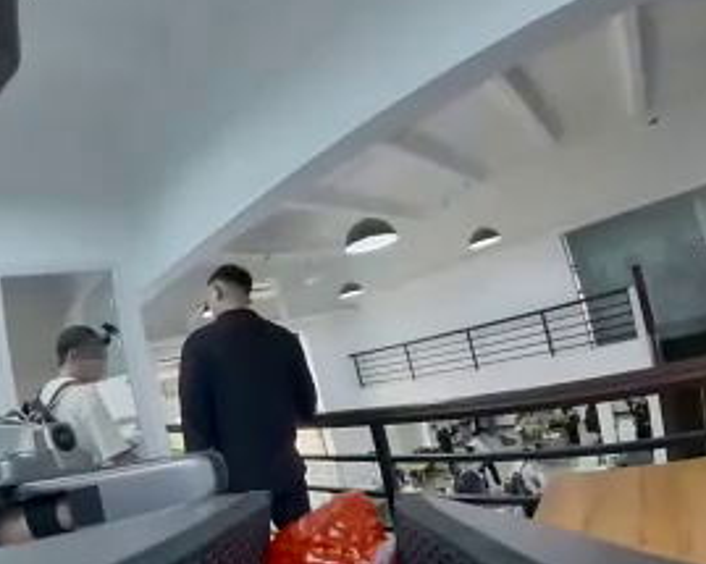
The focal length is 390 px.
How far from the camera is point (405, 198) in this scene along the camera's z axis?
16.546 feet

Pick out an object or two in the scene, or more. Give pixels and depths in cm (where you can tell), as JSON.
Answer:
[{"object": "strawberry", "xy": [337, 562]}, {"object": "dark railing", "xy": [678, 384], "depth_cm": 84.2}]

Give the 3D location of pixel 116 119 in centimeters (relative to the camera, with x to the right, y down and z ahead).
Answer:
(-153.6, -109.7, 229.4)

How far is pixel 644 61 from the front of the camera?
9.997 feet

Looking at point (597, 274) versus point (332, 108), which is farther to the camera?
point (597, 274)

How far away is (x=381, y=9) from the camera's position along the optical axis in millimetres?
1238

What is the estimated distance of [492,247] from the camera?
5.58m

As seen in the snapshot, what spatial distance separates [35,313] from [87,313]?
0.38 meters

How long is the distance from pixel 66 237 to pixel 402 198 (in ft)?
12.52

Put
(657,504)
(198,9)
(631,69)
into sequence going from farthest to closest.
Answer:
1. (631,69)
2. (198,9)
3. (657,504)

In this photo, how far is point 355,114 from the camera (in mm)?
1315

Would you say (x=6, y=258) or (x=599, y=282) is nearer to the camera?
(x=6, y=258)

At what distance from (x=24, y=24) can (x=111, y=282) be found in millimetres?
1598

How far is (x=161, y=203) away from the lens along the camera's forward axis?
2.28 meters

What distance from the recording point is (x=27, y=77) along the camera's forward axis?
1752 mm

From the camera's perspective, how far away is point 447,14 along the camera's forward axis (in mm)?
1085

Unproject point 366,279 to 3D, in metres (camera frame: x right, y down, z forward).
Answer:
(0.221, -0.047, 6.639)

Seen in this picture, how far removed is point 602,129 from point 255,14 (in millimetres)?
4449
